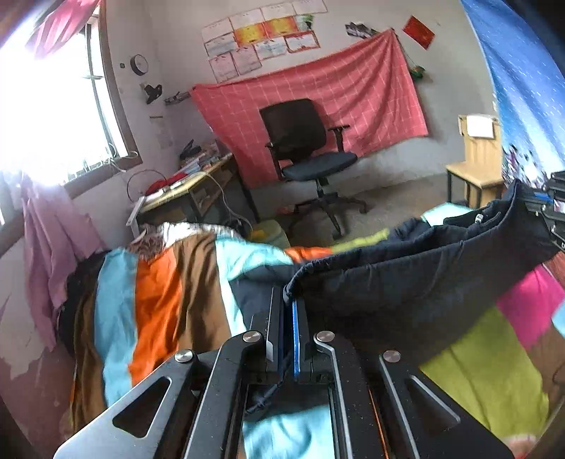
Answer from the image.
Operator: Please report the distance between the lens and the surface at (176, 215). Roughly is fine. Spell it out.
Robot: Eight hundred forty-eight millimetres
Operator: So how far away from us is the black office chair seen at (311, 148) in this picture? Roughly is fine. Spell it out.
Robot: One thousand five hundred seventy-nine millimetres
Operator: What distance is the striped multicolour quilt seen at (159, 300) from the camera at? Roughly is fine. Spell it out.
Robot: Five hundred thirteen millimetres
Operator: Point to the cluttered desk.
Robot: (198, 187)
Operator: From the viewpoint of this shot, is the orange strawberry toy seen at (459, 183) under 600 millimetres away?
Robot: Not found
